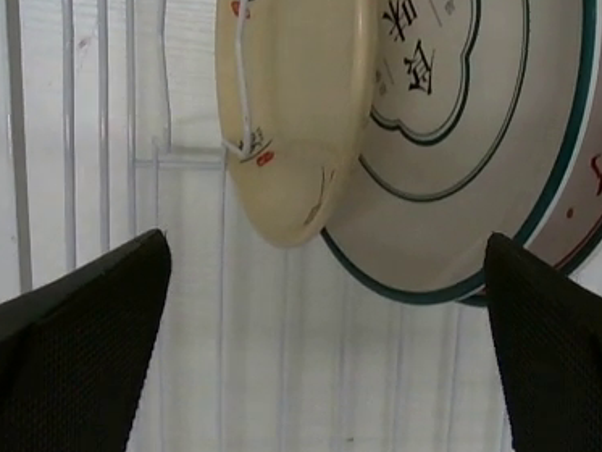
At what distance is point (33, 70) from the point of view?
30.7 centimetres

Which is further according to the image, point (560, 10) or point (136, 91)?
point (136, 91)

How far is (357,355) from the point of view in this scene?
350 millimetres

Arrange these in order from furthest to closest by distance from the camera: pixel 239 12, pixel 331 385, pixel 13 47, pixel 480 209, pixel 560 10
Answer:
pixel 331 385, pixel 13 47, pixel 239 12, pixel 480 209, pixel 560 10

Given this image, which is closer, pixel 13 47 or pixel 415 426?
pixel 13 47

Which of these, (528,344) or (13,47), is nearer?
(528,344)

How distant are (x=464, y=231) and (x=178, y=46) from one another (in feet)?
0.579

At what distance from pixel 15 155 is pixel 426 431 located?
0.264 metres

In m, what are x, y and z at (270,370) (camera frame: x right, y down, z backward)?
(-0.016, 0.077, -0.351)

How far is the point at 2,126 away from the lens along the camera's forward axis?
0.315 m

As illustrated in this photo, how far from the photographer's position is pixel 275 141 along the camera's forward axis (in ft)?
0.875

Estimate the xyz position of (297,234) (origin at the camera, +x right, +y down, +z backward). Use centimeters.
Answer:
(-0.1, 0.3, -22.4)

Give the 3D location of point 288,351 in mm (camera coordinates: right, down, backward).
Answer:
(-6, 67, -349)

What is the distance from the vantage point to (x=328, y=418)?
1.180 feet

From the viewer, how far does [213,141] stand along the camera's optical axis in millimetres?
318

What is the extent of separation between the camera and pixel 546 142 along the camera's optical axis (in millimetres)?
163

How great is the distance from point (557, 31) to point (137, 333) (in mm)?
126

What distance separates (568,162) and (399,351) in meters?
0.217

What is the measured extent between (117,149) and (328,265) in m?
0.122

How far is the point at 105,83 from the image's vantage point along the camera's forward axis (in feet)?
1.016

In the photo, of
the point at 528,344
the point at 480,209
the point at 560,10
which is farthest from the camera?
the point at 480,209

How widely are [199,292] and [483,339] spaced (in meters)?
0.157

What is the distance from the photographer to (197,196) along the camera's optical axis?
12.80 inches
